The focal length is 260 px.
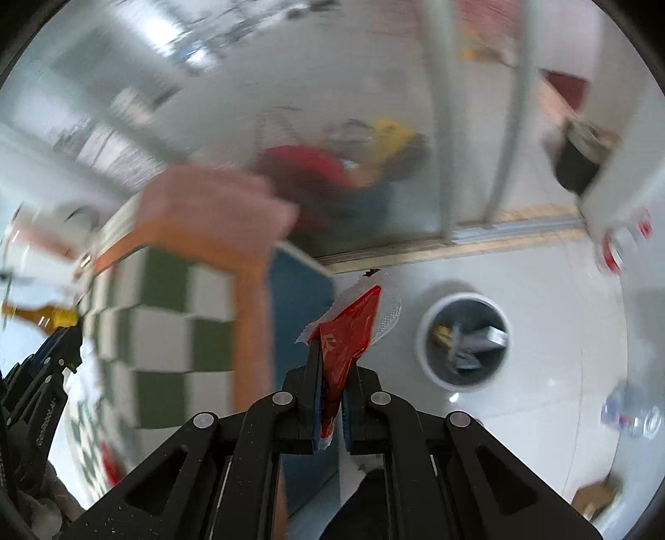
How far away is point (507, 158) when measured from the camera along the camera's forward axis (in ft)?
1.525

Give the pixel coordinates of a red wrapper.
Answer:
(347, 332)

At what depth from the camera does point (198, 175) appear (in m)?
0.320

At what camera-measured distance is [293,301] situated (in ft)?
2.054

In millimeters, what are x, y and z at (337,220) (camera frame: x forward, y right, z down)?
(747, 24, -180)

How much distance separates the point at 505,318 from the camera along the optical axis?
1.725 feet

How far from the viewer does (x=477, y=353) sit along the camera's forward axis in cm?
65.3

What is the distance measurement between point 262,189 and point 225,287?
0.600 ft

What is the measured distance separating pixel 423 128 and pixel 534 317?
765mm

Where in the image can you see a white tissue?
[389, 308]

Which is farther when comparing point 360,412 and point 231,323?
point 231,323

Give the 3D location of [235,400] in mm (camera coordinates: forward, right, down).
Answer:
(334, -139, 176)

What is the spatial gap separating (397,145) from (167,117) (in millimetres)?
439

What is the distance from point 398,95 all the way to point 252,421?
1.453ft

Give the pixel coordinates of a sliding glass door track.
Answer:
[499, 236]

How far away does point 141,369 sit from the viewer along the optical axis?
0.736ft

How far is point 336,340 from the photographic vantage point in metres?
0.109

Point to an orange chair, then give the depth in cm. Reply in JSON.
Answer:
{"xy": [216, 216], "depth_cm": 34.8}

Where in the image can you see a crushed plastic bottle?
[632, 411]

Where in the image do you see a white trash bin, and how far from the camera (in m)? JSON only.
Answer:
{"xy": [464, 341], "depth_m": 0.658}

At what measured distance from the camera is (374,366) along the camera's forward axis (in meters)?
0.883

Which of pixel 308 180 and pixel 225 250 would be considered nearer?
pixel 225 250
